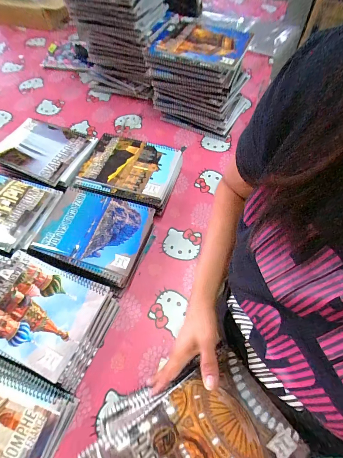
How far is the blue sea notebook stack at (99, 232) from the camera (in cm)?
54.5
